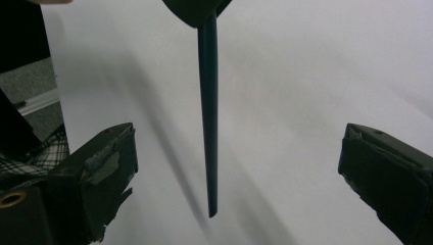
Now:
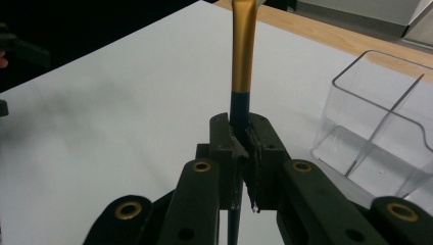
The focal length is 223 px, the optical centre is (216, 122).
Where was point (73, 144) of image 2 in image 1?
[146, 59]
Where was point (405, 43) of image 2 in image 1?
out of view
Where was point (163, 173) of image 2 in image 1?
[270, 112]
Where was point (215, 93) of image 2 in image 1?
[329, 31]
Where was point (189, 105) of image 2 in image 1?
[295, 39]
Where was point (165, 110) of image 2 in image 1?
[264, 40]
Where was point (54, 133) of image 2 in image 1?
[122, 43]
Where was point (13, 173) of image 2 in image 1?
[77, 79]
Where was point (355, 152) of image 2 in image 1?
out of view
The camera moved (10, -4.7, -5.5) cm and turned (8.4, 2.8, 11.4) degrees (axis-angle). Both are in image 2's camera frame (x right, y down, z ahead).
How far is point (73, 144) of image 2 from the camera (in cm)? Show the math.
In image 1: (146, 59)
Lens distortion: small
Corrected for the turn = (146, 59) rotated by (-8.4, -2.8, -11.4) degrees = (128, 108)
Disparity in x = 128 - 73 = 55 px
Pixels from centre = 128 - 216 = -88 px
Depth = (focal length * move right - pixels from centre * move ahead) / disparity = (223 * 10 - (-88) * (-5.5)) / 55 = (2230 - 484) / 55 = 1746 / 55 = 31.7 cm
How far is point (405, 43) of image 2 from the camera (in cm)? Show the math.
In image 1: out of view, so can't triangulate
Depth by eye ≈ 133.7 cm
